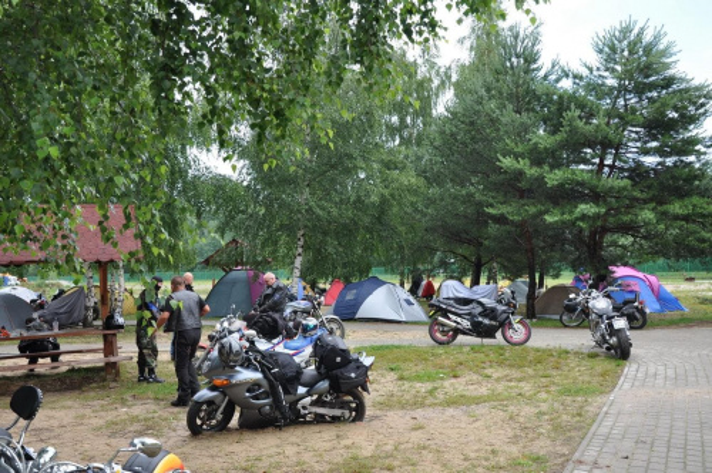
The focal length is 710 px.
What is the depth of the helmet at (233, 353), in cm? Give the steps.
Edges: (232, 334), (232, 367)
Actual span ~ 34.1 cm
Apparent span = 367 - 334 = 33 px
Depth = focal length * actual span / apparent span = 710 * 34.1 / 33 = 733.7 cm
